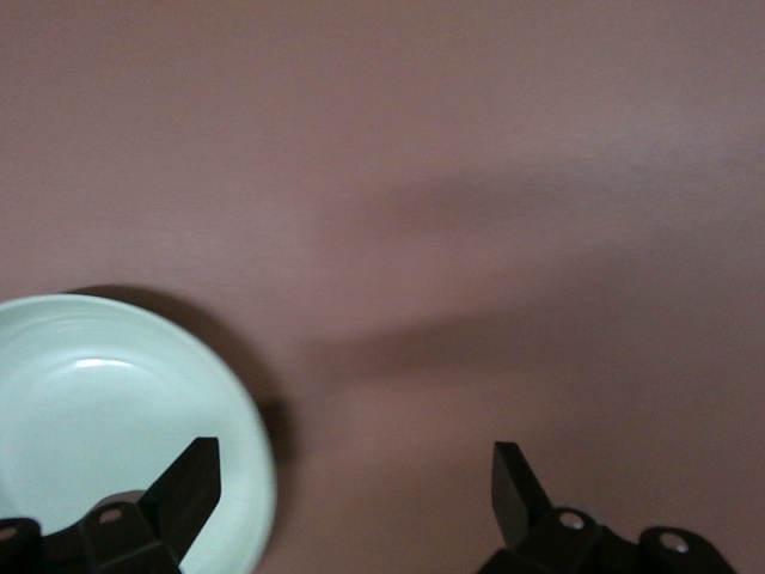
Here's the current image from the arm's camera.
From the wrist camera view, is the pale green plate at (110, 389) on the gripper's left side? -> yes
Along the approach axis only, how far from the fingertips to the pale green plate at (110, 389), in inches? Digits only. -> 3.5
